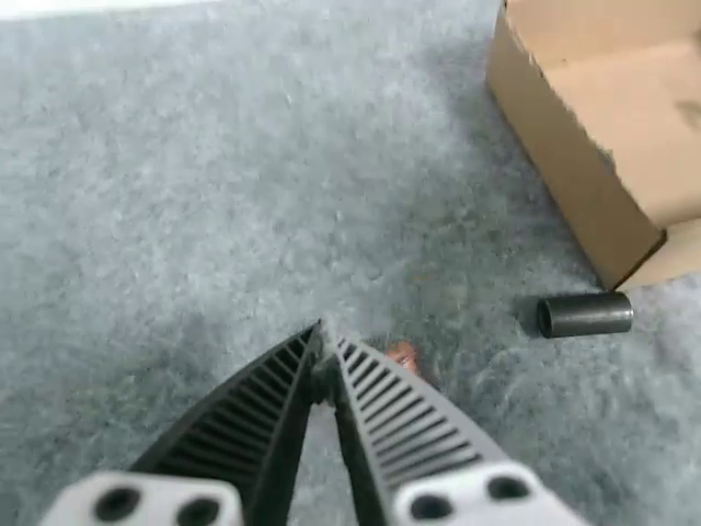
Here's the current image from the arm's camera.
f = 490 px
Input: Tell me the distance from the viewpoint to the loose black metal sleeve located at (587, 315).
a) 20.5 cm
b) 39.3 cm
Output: a) 20.5 cm
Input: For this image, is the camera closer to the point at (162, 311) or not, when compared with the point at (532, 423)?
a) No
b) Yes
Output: a) No
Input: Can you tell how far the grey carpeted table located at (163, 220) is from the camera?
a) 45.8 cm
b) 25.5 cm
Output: b) 25.5 cm
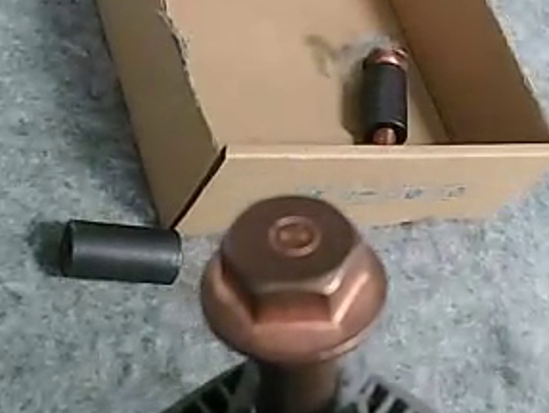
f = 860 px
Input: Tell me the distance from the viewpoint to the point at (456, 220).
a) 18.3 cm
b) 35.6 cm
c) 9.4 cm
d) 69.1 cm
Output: b) 35.6 cm
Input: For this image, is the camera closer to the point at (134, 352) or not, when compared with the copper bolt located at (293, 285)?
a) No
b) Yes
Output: a) No
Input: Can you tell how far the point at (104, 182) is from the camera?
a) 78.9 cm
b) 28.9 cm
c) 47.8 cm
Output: b) 28.9 cm
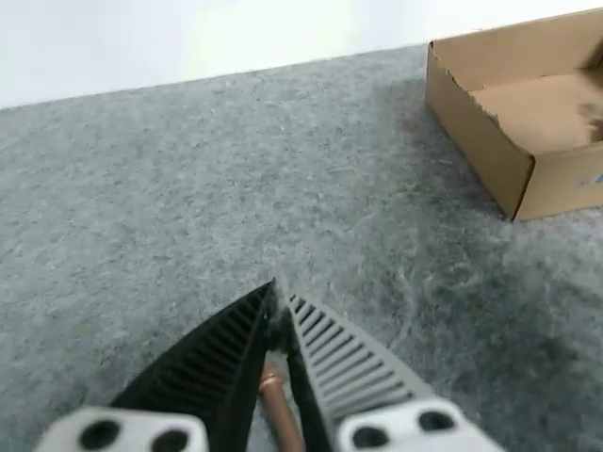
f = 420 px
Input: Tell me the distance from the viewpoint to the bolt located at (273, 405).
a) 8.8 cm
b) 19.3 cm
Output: b) 19.3 cm
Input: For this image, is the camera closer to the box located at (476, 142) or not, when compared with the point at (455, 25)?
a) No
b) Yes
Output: b) Yes
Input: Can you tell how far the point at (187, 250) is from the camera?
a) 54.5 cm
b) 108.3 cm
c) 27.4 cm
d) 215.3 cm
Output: c) 27.4 cm
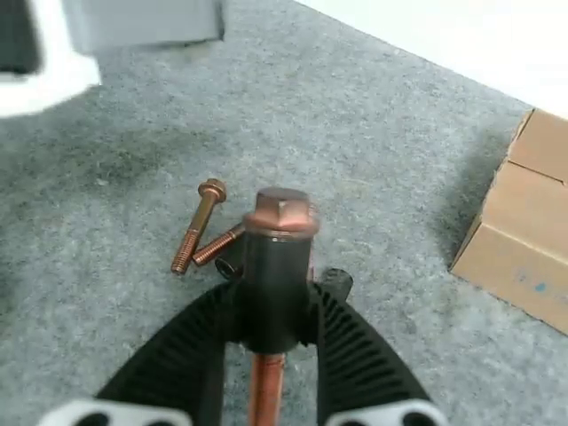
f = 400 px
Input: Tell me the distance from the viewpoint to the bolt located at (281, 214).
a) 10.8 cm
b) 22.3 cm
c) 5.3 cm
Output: a) 10.8 cm
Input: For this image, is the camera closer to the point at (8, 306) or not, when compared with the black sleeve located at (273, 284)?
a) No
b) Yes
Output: a) No
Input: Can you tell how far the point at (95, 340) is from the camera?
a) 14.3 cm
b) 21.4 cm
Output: b) 21.4 cm
